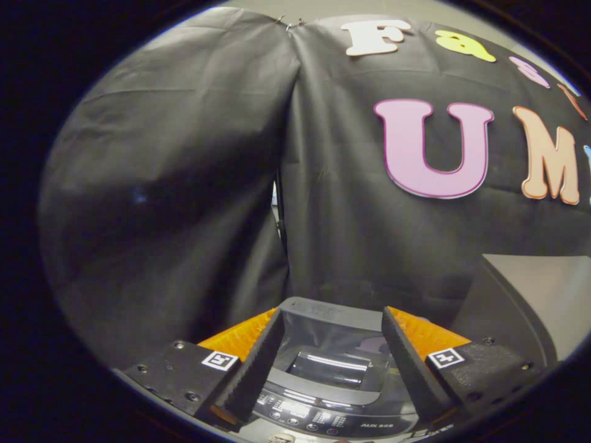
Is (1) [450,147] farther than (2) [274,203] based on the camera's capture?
No

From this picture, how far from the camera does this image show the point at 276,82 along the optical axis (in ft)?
1.439

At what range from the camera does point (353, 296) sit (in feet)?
1.899

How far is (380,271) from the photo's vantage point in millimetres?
514

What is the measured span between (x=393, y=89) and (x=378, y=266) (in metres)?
0.571

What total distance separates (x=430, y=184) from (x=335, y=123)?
30.8 cm

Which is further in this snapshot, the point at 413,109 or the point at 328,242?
the point at 328,242

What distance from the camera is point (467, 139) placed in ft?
1.009

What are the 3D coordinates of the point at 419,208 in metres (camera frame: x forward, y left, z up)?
(0.427, -0.301, 0.039)

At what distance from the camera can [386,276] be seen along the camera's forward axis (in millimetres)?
507

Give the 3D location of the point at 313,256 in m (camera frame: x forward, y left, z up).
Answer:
(0.584, -0.050, -0.117)

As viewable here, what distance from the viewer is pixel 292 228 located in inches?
22.68

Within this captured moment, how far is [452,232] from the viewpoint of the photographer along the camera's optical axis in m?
0.387

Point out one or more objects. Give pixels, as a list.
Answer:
- control panel (314,418)

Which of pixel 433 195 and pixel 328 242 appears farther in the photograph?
pixel 328 242

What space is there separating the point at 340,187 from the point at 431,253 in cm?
31.8

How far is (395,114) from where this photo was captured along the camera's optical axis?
1.292 feet

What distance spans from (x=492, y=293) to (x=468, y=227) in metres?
0.273
